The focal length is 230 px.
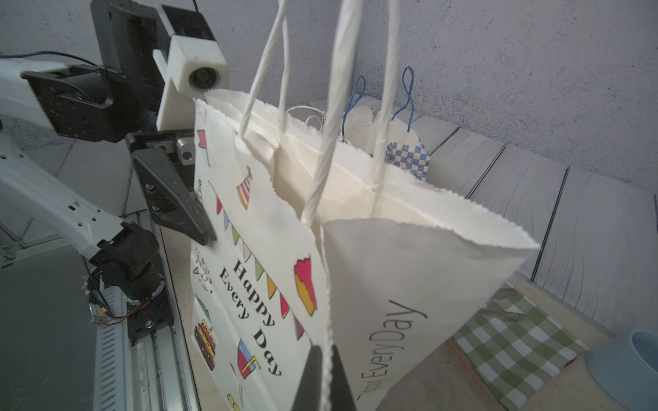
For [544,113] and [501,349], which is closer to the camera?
[501,349]

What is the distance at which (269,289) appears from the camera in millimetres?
136

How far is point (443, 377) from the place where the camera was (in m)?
0.38

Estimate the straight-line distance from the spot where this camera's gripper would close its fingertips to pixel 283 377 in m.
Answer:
0.07

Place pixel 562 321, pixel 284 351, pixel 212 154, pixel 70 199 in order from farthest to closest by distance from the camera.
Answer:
1. pixel 562 321
2. pixel 70 199
3. pixel 212 154
4. pixel 284 351

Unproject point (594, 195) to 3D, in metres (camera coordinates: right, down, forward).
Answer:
(0.513, -0.042, 0.437)

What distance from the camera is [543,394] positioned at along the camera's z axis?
1.172ft

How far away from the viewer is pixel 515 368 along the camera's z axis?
382mm

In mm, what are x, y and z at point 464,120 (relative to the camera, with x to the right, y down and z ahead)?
(359, -238, 593)

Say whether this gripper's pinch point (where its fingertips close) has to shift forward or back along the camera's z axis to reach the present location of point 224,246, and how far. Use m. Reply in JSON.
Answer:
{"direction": "forward", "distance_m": 0.081}

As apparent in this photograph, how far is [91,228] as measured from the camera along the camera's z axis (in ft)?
1.21

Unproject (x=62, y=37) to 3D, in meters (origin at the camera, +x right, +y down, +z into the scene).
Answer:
(-0.489, -0.315, 0.429)

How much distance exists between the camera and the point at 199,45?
0.16 meters

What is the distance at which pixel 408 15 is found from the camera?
605 mm

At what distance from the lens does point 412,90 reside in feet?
2.20

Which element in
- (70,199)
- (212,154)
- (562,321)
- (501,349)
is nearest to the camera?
(212,154)

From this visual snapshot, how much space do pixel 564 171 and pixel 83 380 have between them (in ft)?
3.08

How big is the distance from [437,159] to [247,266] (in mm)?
663

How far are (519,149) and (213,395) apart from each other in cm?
74.7

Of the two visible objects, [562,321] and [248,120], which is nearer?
[248,120]

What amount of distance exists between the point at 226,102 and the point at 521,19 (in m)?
0.61

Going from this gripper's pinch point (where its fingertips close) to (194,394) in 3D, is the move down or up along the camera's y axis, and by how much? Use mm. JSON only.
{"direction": "down", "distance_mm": 205}

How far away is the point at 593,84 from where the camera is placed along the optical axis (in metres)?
0.41

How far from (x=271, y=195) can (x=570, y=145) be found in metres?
0.63

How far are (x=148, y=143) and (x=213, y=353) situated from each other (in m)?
0.21

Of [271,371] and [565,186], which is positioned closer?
[271,371]

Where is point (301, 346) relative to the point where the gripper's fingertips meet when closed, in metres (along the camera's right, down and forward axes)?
(-0.013, 0.011, 0.024)
